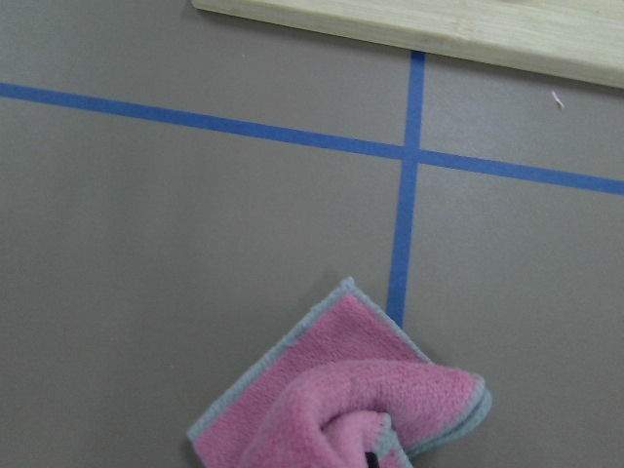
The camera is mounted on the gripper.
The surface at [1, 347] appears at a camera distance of 0.232 m.
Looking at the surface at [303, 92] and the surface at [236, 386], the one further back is the surface at [303, 92].
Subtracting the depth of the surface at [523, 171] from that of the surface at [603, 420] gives -0.049 m.
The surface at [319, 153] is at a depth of 0.279 m.
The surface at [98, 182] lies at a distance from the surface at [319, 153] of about 0.133 m.
